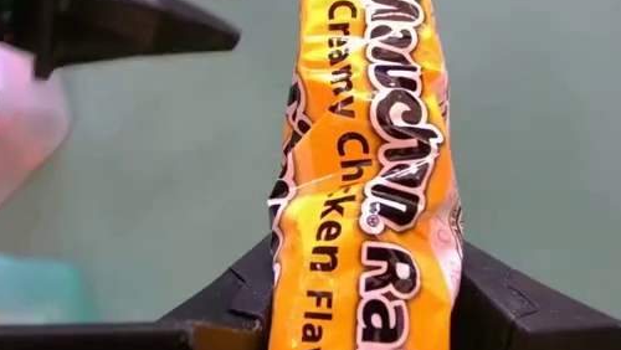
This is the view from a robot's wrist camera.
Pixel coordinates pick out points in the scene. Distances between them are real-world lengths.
From pixel 173,230 to pixel 106,134 it is 12.1 centimeters.
Pixel 35,24 lies at roughly 13.9 centimeters from the camera.
In camera coordinates, pixel 106,134 has a depth of 34.6 centimeters.
